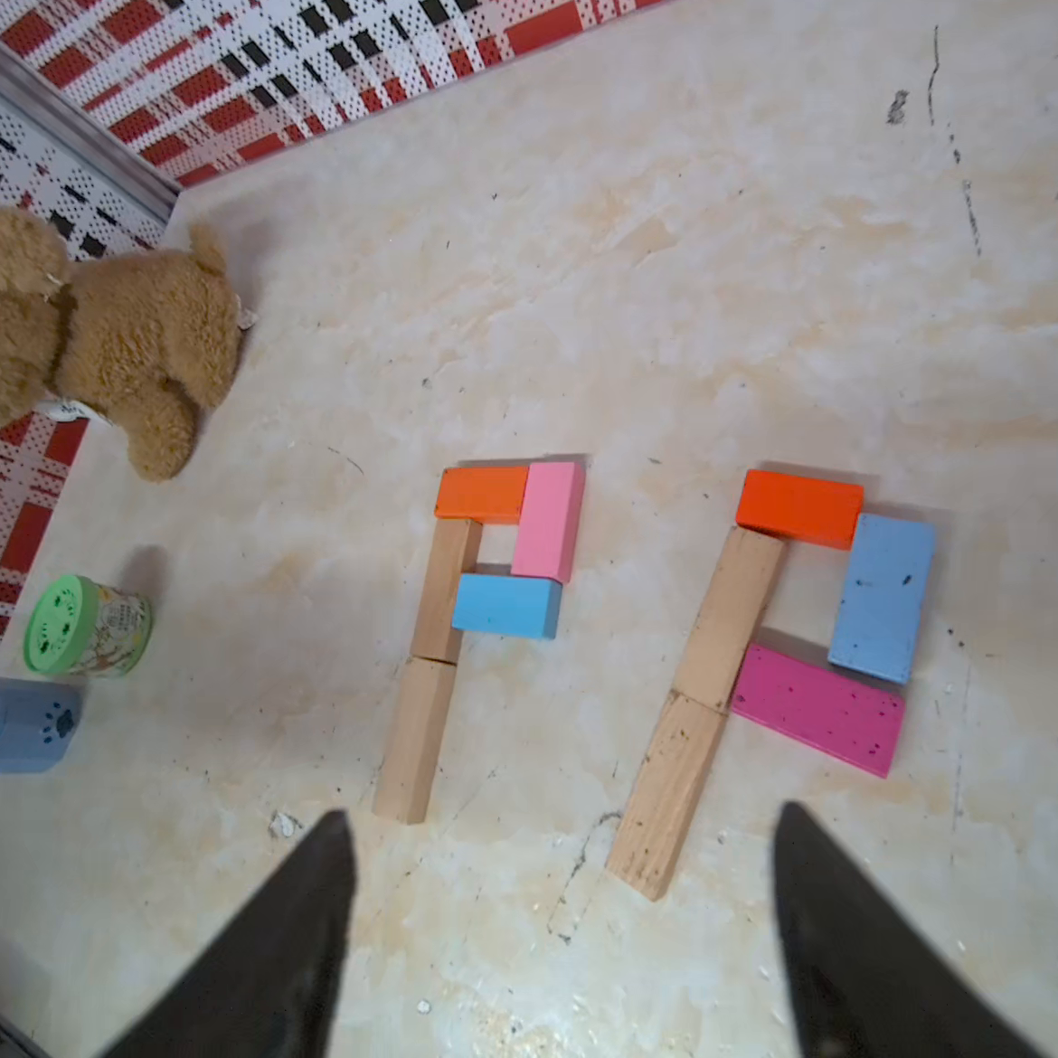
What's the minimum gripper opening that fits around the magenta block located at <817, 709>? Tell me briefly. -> Somewhere near 2.9 centimetres.
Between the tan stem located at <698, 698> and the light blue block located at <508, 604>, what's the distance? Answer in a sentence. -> The distance is about 10.7 centimetres.
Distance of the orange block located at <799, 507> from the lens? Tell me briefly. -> Looks like 27.3 centimetres.
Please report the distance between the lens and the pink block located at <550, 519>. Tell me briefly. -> Approximately 32.6 centimetres.
